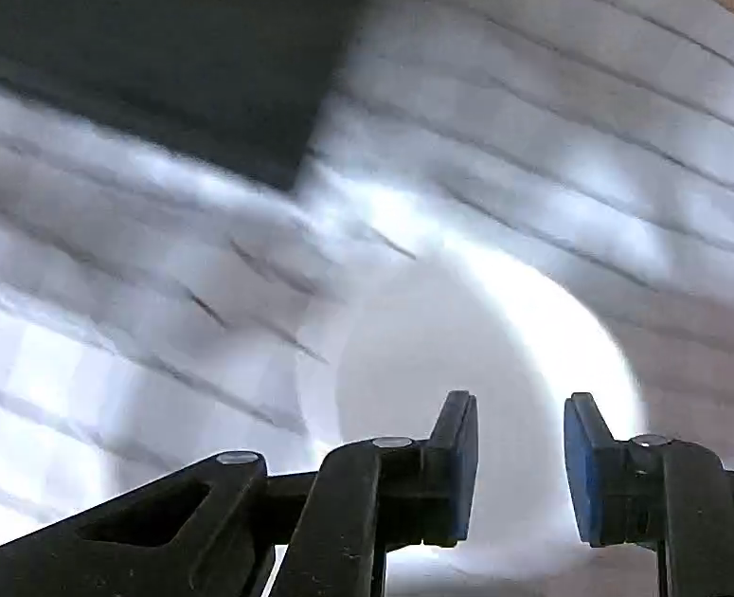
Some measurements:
Question: What's the range from the camera to the surface at <509, 358> (cm)?
Answer: Its depth is about 32.1 cm.

Question: how much further is the surface at <695, 320> than the surface at <51, 482> from the cam
Report lengths in cm.
Answer: Around 18.2 cm, I think.

Question: Which is the more faraway one, the surface at <431, 97> or the surface at <251, 158>?
Answer: The surface at <431, 97> is the farther one.

Question: Depth estimate for the surface at <31, 424>, please. Report lengths in cm.
Answer: It's about 25.7 cm away.

Question: Distance from the surface at <251, 158> to the surface at <31, 424> (cm)?
Answer: Roughly 13.8 cm in a straight line.

